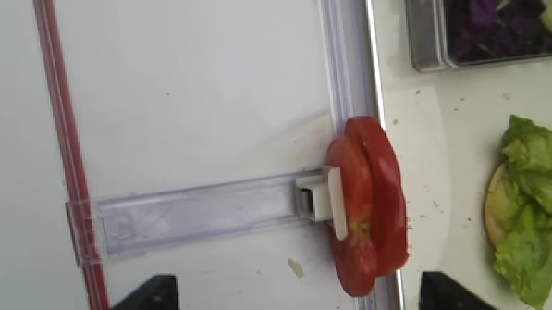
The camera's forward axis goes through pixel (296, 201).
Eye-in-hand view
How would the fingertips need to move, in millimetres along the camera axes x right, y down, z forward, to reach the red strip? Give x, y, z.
[-130, -43, 144]
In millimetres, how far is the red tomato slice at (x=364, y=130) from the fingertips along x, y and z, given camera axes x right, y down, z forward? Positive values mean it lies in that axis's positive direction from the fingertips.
[36, -66, 127]
